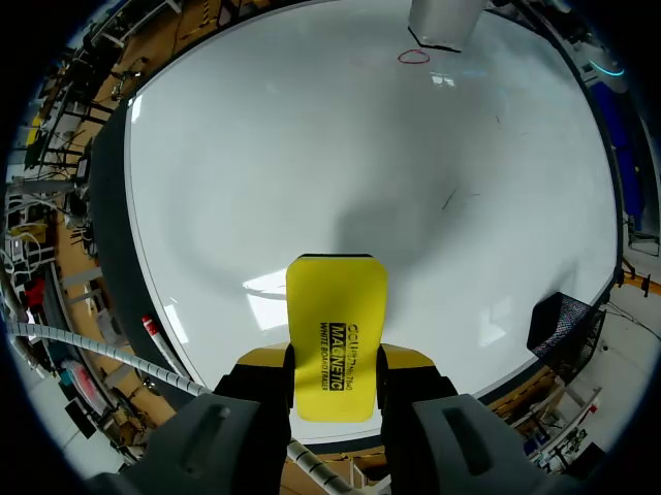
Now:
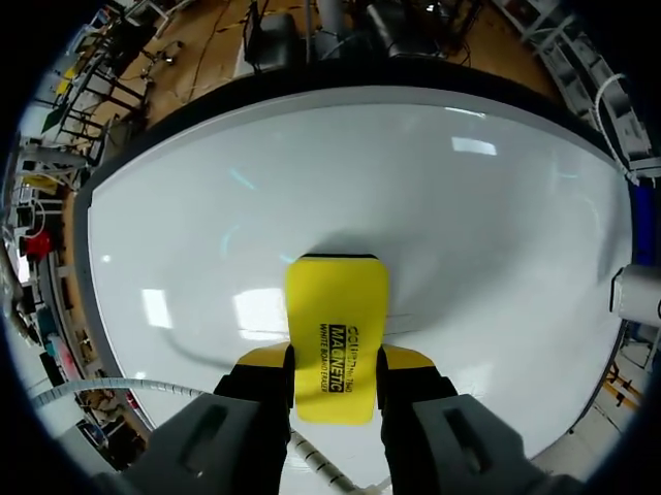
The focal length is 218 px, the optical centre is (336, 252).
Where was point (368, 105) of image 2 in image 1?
out of view
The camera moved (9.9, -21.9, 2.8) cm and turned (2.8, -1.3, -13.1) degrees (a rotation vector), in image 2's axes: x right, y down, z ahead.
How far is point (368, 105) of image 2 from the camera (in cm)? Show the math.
In image 1: out of view, so can't triangulate
Depth ≈ 11.6 cm
